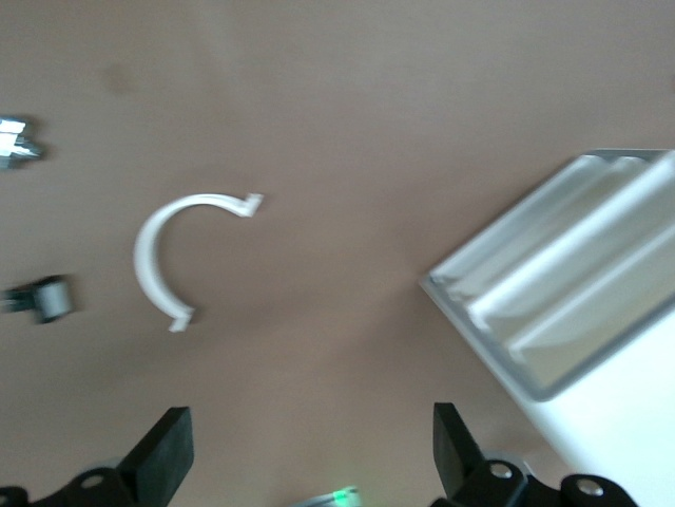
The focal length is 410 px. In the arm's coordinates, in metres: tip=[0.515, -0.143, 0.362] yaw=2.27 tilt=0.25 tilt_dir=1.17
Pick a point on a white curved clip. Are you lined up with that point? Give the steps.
White curved clip: pixel (146, 264)
Spot straight below the gripper: (298, 219)
Error right in the picture: about -0.186 m
Error up in the picture: about -0.043 m
Picture right, in the arm's axes = (cos(yaw), sin(yaw)) = (cos(2.27), sin(2.27)) = (-0.644, 0.765)
Picture up, in the arm's axes = (-sin(yaw), cos(yaw)) = (-0.765, -0.644)
Move = error right * picture right + error up * picture up = -0.186 * (-0.644, 0.765) + (-0.043) * (-0.765, -0.644) = (0.153, -0.115) m
Target = tip + move = (0.515, -0.143) + (0.153, -0.115) = (0.668, -0.258) m
Length of the move = sqrt(0.153^2 + (-0.115)^2) = 0.191 m
Lined up (within 0.02 m)? 0.191 >= 0.02, so no
